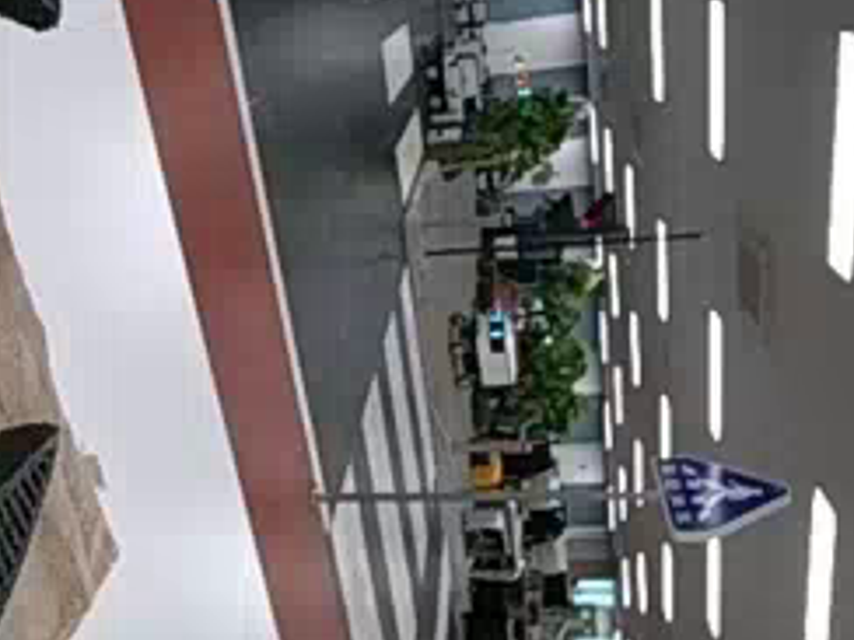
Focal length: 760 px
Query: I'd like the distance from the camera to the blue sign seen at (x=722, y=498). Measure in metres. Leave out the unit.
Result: 3.07
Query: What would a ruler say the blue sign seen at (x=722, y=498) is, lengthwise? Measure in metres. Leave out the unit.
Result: 0.48
